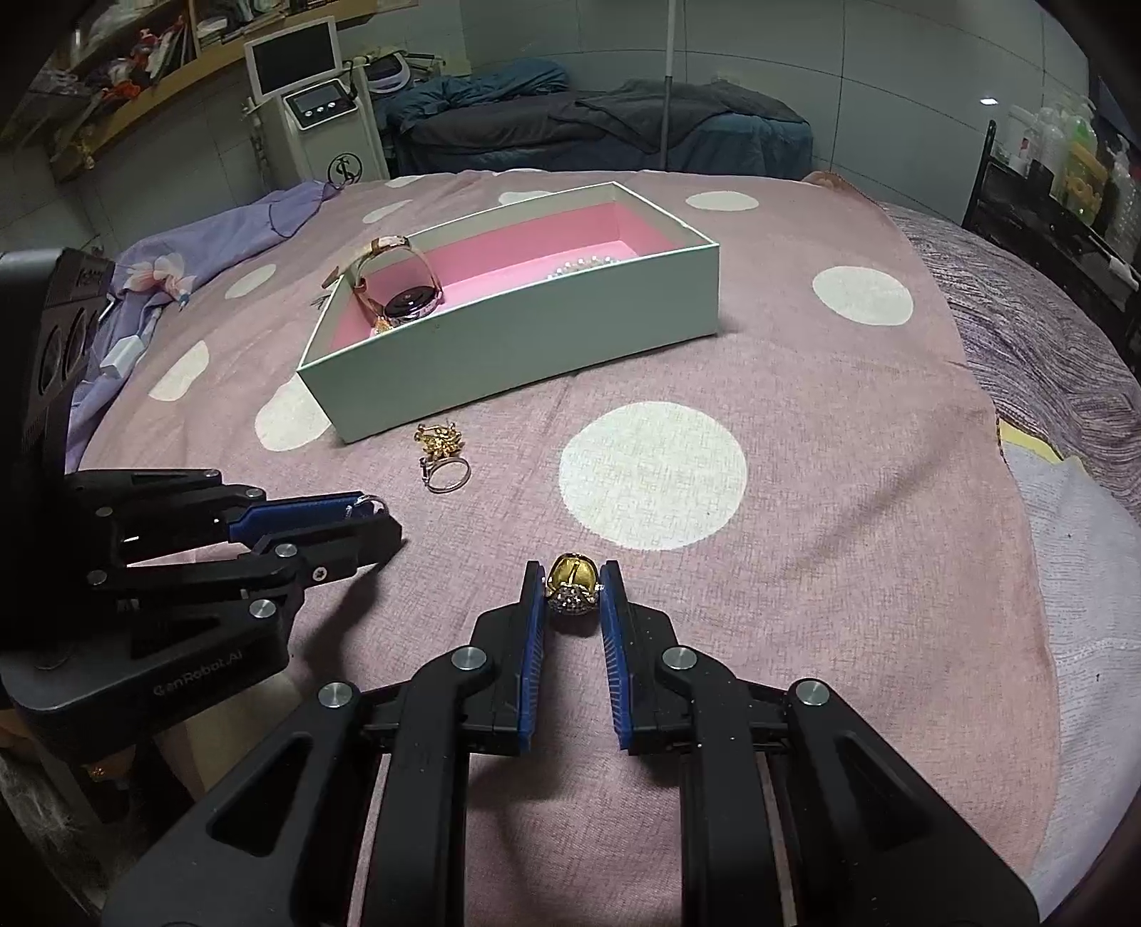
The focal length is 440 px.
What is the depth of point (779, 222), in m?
0.294
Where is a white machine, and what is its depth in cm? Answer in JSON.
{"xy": [314, 123], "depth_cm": 93.3}
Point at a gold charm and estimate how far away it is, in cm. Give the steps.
Position in the image: (572, 587)
Edges: (565, 614), (583, 555)
Span in the image = √((583 − 565)² + (614 − 555)²) = 62 px
True span ≈ 1.8 cm
Depth = focal length × true span / span in the image = 440 × 1.8 / 62 = 12.8 cm
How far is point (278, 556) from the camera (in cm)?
10.3
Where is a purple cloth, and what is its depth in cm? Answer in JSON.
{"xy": [267, 227], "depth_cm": 45.6}
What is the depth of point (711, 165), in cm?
73.1
